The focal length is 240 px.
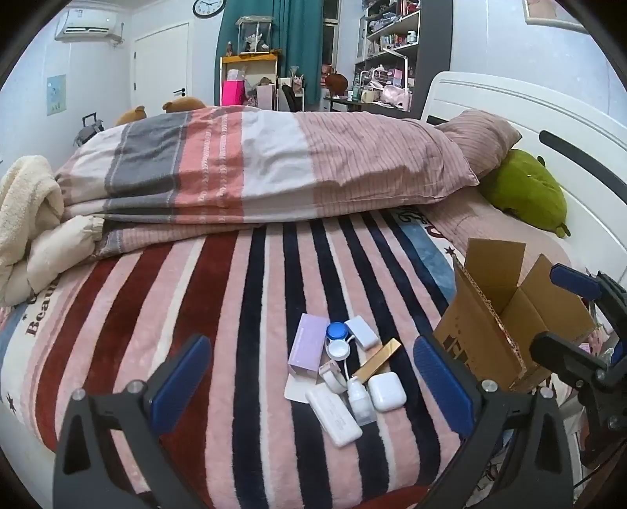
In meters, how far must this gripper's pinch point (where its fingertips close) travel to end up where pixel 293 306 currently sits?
0.254

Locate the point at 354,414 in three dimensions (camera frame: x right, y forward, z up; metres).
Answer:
(0.050, 0.248, -0.181)

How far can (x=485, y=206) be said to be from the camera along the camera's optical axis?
57.9 centimetres

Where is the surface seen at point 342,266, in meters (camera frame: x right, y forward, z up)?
(0.058, 0.467, -0.003)

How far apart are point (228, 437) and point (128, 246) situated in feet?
1.494

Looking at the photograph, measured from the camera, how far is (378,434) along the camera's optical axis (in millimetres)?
226

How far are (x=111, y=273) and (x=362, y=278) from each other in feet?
1.735

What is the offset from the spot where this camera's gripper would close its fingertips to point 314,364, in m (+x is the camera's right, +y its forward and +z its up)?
(0.003, 0.147, -0.087)

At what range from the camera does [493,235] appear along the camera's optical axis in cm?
45.8

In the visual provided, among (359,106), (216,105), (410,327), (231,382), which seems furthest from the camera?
(216,105)

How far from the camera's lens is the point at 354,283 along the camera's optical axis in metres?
0.432

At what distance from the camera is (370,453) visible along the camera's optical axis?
207mm

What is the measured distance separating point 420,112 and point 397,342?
1.503m

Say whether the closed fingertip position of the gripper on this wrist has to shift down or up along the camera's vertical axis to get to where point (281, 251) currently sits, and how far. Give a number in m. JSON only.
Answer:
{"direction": "up", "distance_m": 0.064}

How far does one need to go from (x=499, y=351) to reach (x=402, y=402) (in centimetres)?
13.8

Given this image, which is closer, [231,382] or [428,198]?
[231,382]

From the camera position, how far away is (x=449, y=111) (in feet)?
3.154

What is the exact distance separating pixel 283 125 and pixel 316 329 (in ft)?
1.709

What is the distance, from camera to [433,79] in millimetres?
1019

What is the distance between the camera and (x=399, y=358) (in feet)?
1.027

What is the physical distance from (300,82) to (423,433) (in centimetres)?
285.6

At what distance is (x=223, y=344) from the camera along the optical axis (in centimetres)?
31.2

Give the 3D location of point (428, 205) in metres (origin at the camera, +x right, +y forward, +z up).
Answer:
(0.338, 0.628, 0.173)

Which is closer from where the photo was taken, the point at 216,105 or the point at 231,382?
the point at 231,382

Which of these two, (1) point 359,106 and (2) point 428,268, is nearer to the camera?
(2) point 428,268

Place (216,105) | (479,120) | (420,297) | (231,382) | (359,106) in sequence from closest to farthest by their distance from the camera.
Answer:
(231,382) → (420,297) → (479,120) → (359,106) → (216,105)

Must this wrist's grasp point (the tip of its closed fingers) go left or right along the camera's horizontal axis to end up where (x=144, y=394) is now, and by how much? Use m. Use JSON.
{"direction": "left", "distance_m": 0.057}
